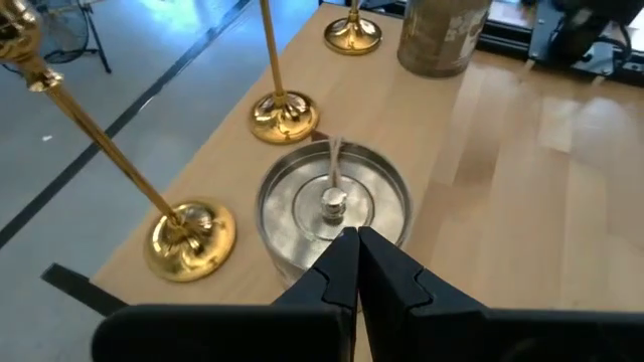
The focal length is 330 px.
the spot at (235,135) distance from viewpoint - 0.3 m
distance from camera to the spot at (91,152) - 1.6 m
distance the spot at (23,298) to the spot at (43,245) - 0.2 m
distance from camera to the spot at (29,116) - 1.7 m
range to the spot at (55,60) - 1.9 m
